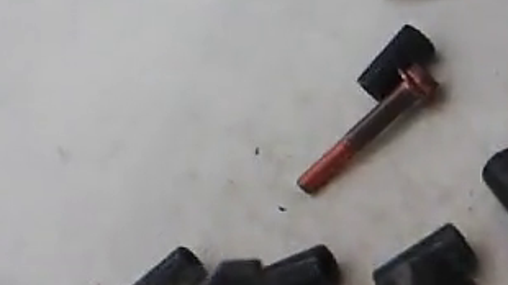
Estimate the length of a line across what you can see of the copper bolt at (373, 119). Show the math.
Real size ≈ 7.0 cm
Endpoints: (298, 182), (429, 73)
Size in pixels = √((429 − 298)² + (182 − 73)²) = 170 px
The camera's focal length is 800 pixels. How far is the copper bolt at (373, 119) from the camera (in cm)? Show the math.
Distance = focal length × real size / size in pixels = 800 × 7.0 / 170 = 32.9 cm
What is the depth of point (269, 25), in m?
0.416
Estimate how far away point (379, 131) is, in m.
0.331
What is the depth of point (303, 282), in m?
0.293
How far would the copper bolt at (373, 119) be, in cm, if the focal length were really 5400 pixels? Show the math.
Distance = focal length × real size / size in pixels = 5400 × 7.0 / 170 = 222.4 cm
